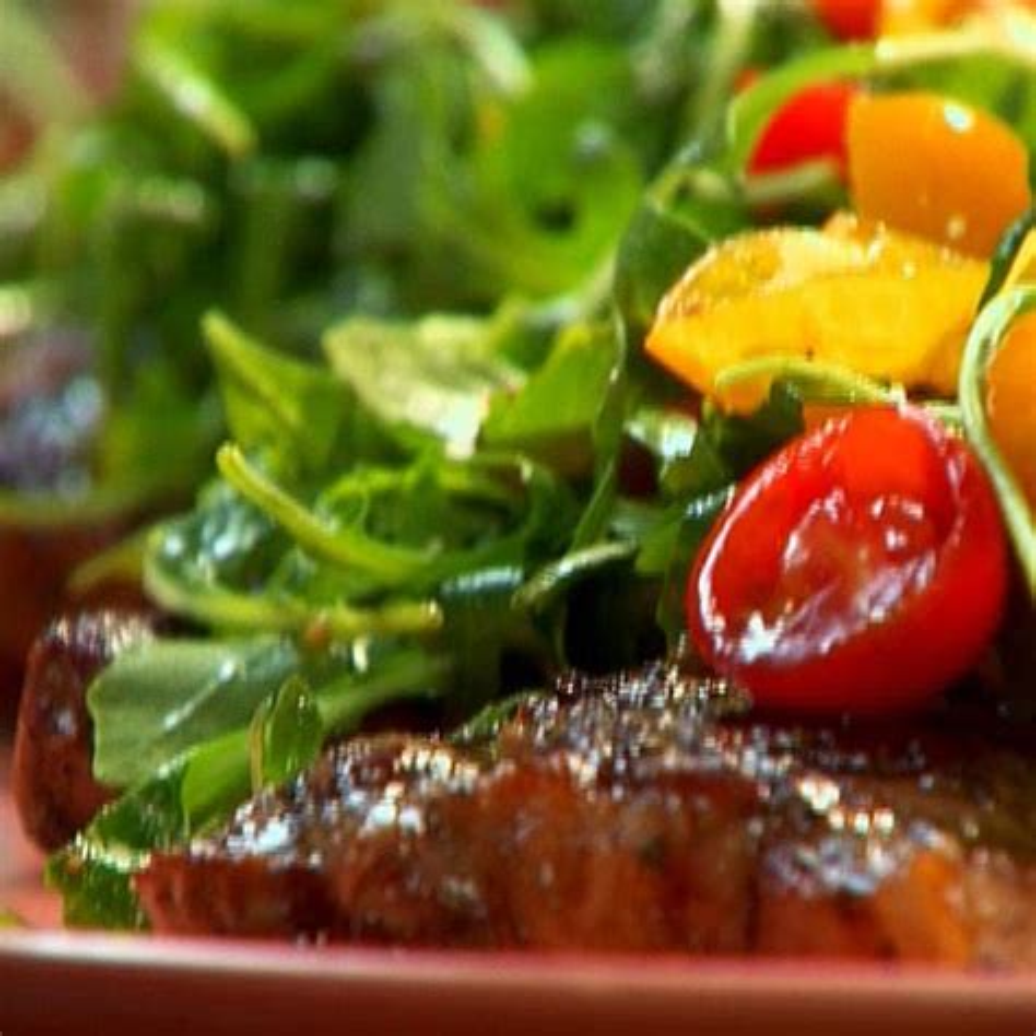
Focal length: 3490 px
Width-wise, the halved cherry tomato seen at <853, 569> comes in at 22 mm.
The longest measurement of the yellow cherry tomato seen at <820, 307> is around 27 mm.
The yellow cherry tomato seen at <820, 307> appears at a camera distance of 286 mm.
